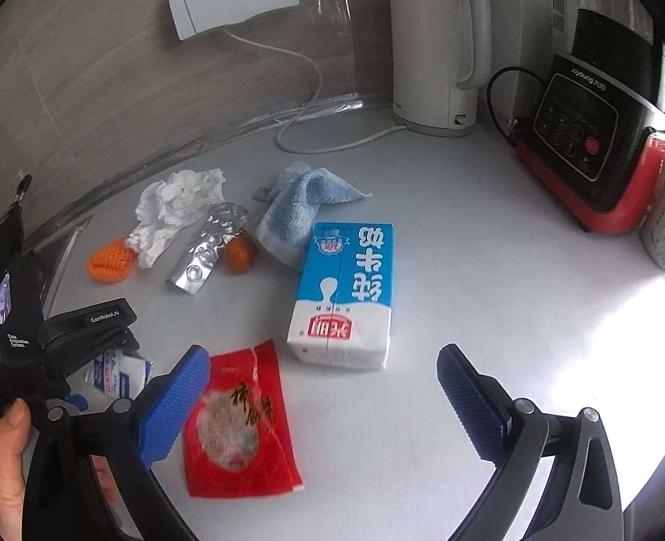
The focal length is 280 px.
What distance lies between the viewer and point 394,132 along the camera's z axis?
390 mm

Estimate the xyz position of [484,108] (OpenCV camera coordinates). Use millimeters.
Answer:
(252, -264, 346)

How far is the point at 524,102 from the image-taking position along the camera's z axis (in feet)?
0.967

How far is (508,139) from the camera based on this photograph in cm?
34.0

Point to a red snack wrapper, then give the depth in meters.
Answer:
(238, 427), 0.165 meters

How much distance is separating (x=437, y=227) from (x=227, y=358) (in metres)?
0.227

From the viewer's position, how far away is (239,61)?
34.8 cm

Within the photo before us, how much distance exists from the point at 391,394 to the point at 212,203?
282 millimetres

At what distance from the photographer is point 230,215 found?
0.938ft

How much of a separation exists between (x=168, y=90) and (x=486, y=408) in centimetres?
56.2

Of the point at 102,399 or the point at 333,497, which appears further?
the point at 102,399

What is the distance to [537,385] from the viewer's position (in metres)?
0.155

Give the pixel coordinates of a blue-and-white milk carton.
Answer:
(345, 297)

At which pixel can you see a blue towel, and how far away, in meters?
(296, 208), 0.212 meters

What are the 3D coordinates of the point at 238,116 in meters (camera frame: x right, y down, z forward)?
(-0.169, -0.283, 0.431)

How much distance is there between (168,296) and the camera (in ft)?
0.830

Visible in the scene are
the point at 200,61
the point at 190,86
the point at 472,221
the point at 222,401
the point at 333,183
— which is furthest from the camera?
the point at 190,86

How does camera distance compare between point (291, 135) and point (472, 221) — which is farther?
point (291, 135)

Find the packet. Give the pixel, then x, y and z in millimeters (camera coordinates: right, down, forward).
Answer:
(119, 371), at (-203, 98, 193)

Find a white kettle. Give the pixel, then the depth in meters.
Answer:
(435, 54), 0.270 meters

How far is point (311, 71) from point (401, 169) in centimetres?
26.4

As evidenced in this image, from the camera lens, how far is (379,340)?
15.9 cm

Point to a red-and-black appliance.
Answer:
(592, 122)
